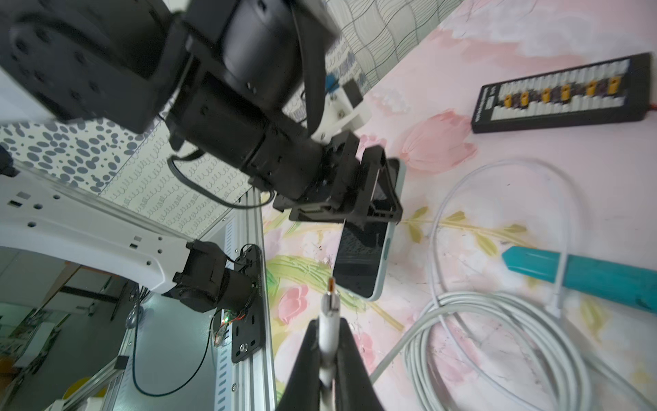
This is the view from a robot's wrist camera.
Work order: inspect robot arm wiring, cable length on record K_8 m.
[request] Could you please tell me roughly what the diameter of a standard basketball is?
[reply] About 24 centimetres.
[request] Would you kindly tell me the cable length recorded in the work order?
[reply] The recorded cable length is K_8 m.
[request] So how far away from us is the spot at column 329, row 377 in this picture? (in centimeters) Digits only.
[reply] 7.4
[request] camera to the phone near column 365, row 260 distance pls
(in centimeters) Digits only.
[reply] 25.1
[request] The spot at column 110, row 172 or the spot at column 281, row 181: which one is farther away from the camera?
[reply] spot at column 110, row 172
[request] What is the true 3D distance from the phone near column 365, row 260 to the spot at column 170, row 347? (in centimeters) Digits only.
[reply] 53.9
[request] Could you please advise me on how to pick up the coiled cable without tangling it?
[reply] Please grasp all the loops together and lift them gently so that the coil keeps its shape.
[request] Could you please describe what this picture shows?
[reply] A black robotic arm and gripper are seen over a table with a pink floral covering, along with a phone, a coiled pale cable, a teal tool-like object and a black strip with yellow connectors.
